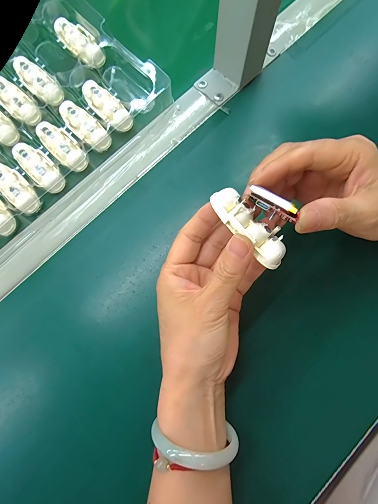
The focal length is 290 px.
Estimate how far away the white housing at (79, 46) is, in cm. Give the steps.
Edges: (55, 20), (104, 64)
True span ~ 7.0 cm
Apparent span = sqrt((104 - 55)**2 + (64 - 20)**2) = 66 px
Distance from the camera = focal length * true span / apparent span = 290 * 7.0 / 66 = 30.8 cm
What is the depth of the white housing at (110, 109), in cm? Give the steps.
Edges: (86, 81), (127, 131)
True span ~ 6.7 cm
Apparent span = sqrt((127 - 86)**2 + (131 - 81)**2) = 65 px
Distance from the camera = focal length * true span / apparent span = 290 * 6.7 / 65 = 29.9 cm
